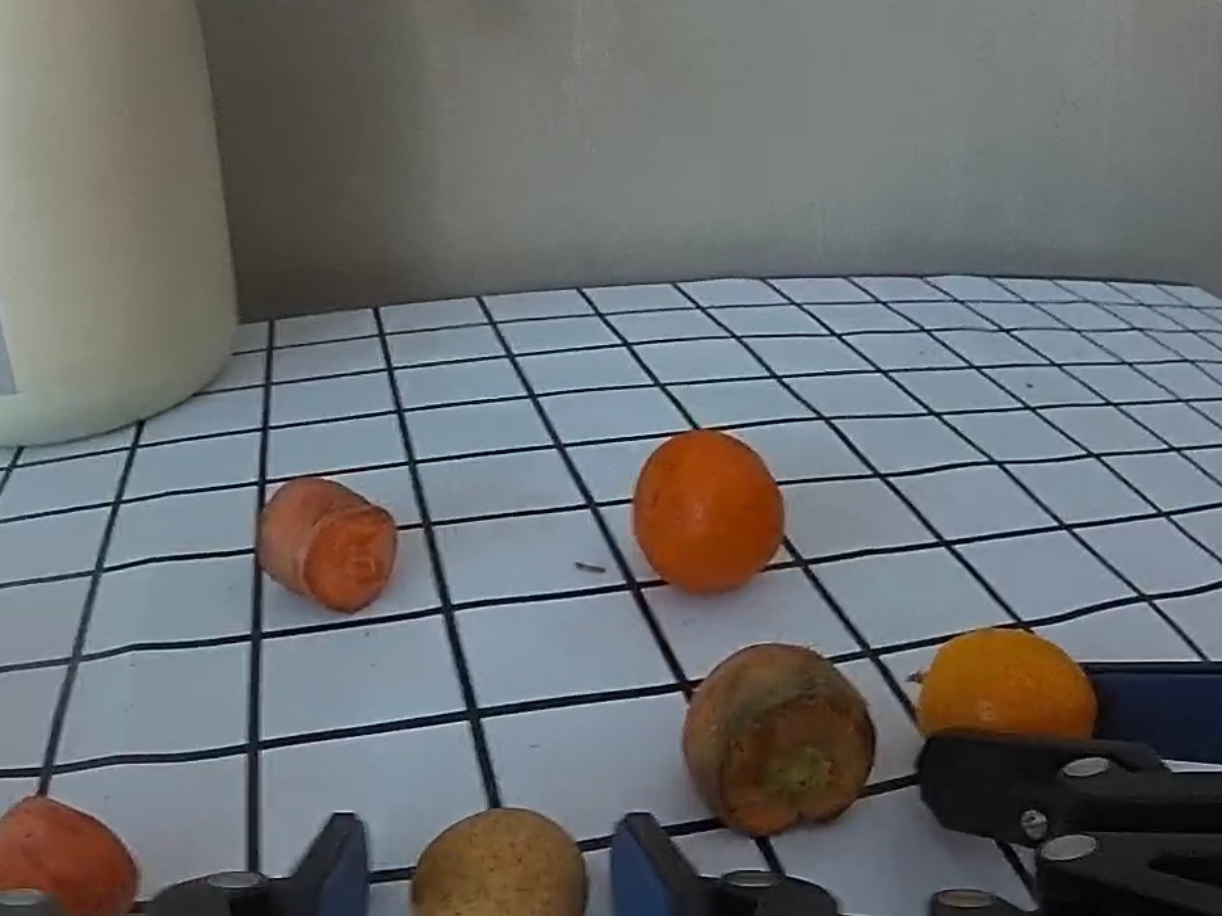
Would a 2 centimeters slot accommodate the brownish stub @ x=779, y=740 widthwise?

no

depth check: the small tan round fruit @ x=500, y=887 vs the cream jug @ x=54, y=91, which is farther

the cream jug

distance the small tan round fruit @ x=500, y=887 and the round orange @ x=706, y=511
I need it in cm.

11.6 centimeters

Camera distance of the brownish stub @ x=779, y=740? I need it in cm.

17.0 centimeters

